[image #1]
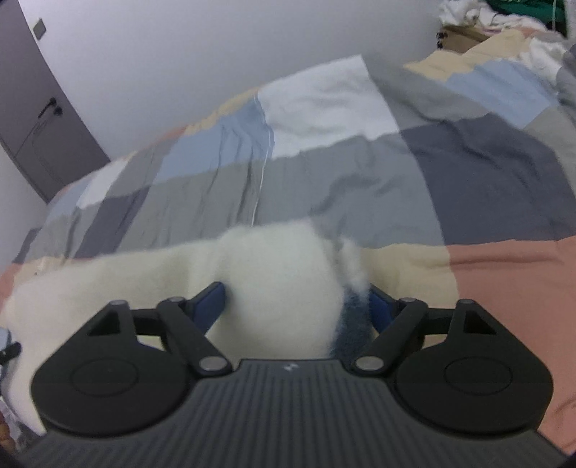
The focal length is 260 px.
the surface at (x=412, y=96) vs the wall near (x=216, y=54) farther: the wall near (x=216, y=54)
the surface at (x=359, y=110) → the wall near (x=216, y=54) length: 75 cm
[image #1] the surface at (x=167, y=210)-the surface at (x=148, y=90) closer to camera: the surface at (x=167, y=210)
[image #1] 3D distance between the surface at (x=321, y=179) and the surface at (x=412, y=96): 16 cm
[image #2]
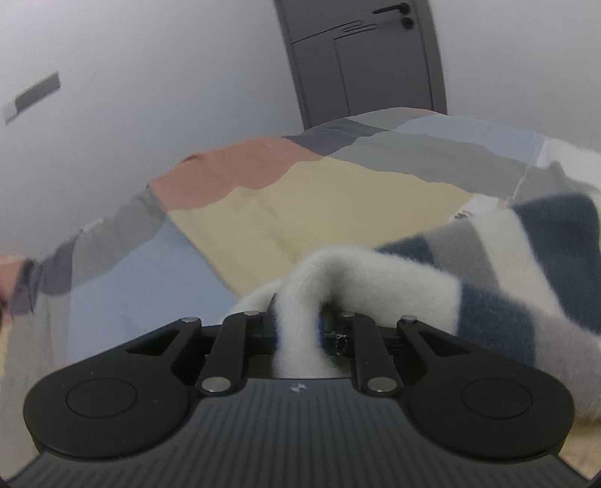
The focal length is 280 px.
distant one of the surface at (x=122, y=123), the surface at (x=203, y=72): the surface at (x=203, y=72)
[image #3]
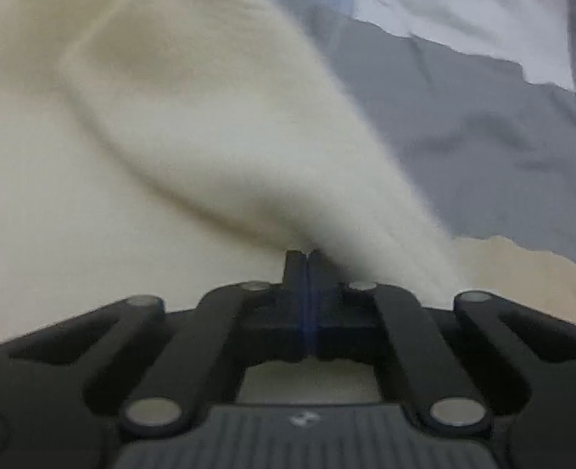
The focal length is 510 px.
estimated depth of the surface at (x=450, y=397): 6 cm
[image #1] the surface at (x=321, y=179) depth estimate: 29 cm
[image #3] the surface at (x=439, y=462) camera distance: 5 cm
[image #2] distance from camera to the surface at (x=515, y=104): 76 cm
